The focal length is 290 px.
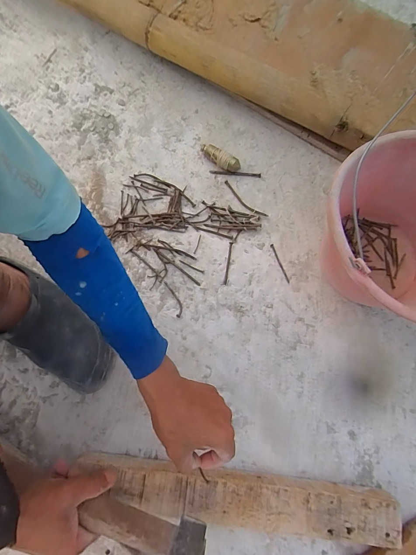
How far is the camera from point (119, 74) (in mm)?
590

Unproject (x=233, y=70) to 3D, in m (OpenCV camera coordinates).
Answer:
(0.044, -0.360, 0.503)

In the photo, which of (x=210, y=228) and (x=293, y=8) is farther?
(x=293, y=8)

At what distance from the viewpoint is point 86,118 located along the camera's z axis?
0.558m

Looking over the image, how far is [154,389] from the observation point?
311mm

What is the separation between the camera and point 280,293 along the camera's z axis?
48.7 cm

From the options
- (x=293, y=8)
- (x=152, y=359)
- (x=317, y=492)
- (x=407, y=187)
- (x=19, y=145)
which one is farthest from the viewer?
(x=293, y=8)

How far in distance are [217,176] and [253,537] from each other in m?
0.574

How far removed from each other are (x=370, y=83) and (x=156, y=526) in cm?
79.5

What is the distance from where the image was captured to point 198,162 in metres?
0.545

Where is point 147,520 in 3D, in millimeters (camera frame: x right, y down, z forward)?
(-71, 287, 340)

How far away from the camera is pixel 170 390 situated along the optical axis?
1.040 feet

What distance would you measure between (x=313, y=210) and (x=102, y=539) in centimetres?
58.7

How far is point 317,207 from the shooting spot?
52.4 centimetres

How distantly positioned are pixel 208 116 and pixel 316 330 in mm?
449

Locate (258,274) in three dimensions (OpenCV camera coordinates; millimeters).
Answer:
(87, -5, 495)

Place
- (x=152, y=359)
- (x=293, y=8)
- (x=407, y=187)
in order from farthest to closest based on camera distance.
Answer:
(x=293, y=8)
(x=407, y=187)
(x=152, y=359)

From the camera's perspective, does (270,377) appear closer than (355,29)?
Yes

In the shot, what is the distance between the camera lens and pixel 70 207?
27.7cm

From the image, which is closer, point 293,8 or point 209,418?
point 209,418

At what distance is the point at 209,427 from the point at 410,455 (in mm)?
339

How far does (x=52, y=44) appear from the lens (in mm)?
600

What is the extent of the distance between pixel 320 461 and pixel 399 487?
0.116 metres
